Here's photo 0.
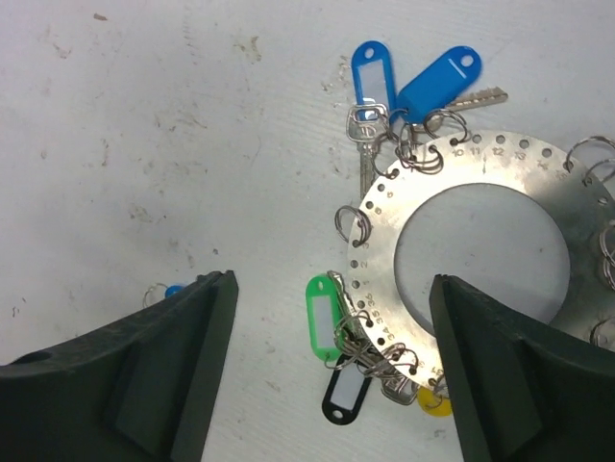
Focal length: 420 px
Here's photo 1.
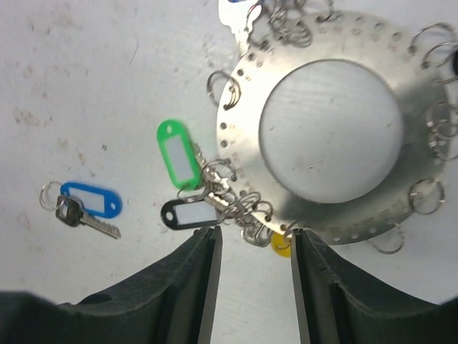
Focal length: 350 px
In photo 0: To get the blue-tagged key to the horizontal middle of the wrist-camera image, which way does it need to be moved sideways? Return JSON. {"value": "left"}
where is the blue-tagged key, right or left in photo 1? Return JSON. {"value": "left"}
